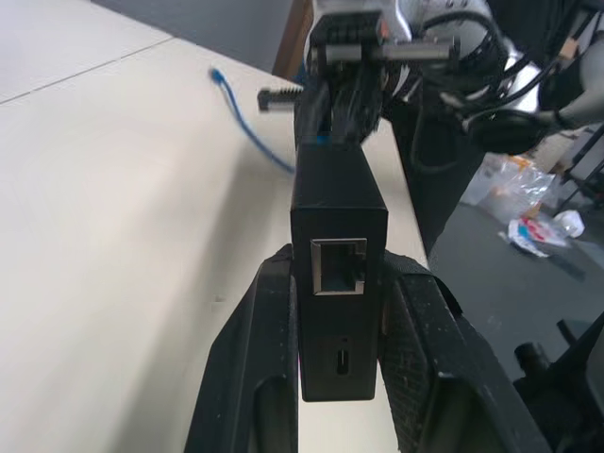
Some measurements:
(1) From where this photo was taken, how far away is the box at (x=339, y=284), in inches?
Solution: I'd say 3.1 inches.
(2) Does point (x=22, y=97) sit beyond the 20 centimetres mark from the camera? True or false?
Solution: True.
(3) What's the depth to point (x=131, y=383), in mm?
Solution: Close to 169 millimetres.
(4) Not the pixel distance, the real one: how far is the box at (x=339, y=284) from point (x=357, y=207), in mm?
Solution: 17 millimetres
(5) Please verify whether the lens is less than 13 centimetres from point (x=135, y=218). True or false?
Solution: False.
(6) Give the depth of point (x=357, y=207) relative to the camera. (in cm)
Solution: Point (x=357, y=207) sits about 7.4 centimetres away.
